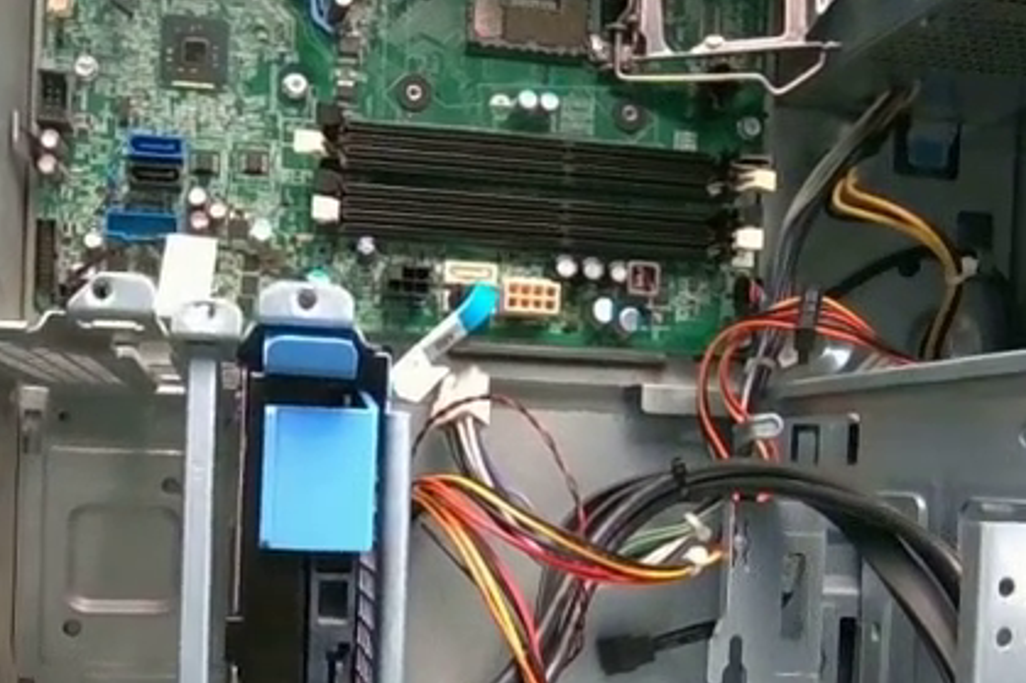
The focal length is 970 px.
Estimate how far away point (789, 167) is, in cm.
34.3
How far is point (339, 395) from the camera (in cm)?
18.6
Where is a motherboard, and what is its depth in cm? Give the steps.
Position in the image: (348, 82)
Edges: (39, 95), (766, 118)
Size in the image = sqrt((766 - 39)^2 + (118 - 95)^2) = 727 px
Physical size ≈ 24.1 cm
Depth = focal length * physical size / size in the image = 970 * 24.1 / 727 = 32.2 cm
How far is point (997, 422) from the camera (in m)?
0.228
